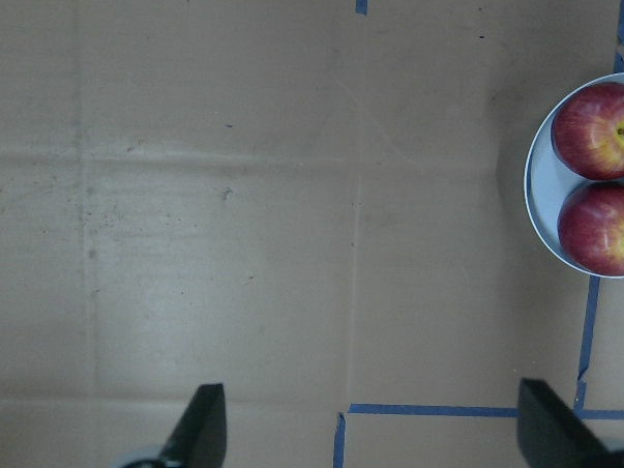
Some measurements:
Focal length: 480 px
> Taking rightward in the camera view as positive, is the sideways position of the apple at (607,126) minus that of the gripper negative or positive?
positive
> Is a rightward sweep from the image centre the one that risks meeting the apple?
yes
